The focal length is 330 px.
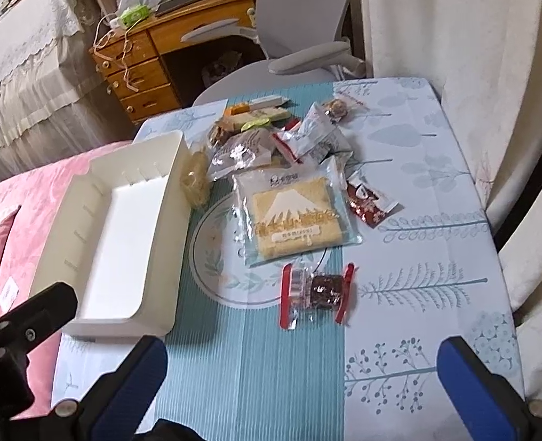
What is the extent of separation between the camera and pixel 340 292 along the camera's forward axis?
1.168 feet

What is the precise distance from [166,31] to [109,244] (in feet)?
3.636

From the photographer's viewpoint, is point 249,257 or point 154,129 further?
point 154,129

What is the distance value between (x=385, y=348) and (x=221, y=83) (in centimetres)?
106.2

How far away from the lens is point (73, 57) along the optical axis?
128.2 cm

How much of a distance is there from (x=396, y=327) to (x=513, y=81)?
28.9 centimetres

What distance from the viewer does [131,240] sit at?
0.514 metres

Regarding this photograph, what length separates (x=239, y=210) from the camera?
1.485 ft

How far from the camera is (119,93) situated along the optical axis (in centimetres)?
146.9

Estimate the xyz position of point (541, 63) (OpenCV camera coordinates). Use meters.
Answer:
(0.224, -0.141, 0.183)

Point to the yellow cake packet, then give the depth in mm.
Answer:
[293,213], 423 mm

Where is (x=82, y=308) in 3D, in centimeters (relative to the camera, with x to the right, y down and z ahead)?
(-31.5, 13.7, 46.3)

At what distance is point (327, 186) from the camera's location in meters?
0.442

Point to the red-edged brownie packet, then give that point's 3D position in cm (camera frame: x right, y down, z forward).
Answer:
(316, 293), at (5.1, 8.3, 36.7)

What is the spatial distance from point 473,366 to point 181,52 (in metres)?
1.746

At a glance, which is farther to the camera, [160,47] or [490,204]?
[160,47]

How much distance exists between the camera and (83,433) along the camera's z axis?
0.194 feet

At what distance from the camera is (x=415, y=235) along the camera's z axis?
15.38 inches

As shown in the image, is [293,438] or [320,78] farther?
[320,78]
